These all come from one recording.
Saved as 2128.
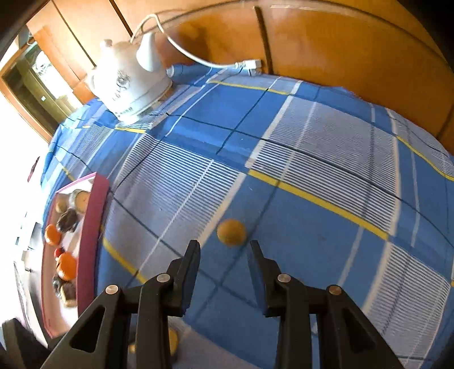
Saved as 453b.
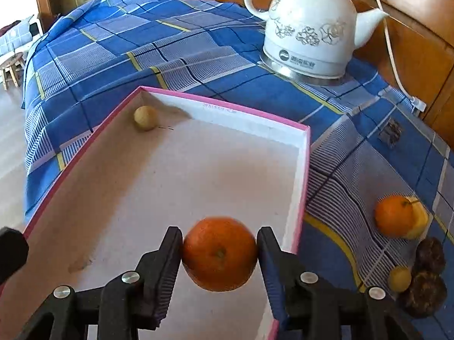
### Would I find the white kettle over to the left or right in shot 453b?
Right

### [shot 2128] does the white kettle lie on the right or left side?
Left

